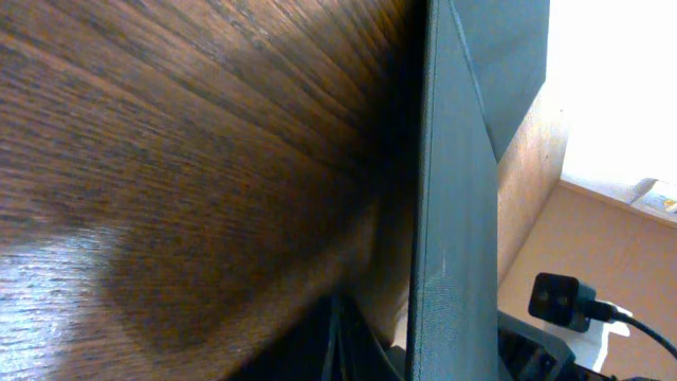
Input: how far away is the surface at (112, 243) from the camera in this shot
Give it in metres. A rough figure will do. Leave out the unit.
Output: 0.07
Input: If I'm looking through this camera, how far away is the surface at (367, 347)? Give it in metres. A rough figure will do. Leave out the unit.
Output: 0.06
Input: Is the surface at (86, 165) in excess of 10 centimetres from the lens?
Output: nope
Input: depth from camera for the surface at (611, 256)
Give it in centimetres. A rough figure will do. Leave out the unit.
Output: 75
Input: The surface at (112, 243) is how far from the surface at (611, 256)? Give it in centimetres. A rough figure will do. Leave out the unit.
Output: 96
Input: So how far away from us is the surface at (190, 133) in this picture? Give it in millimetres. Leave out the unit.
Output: 77
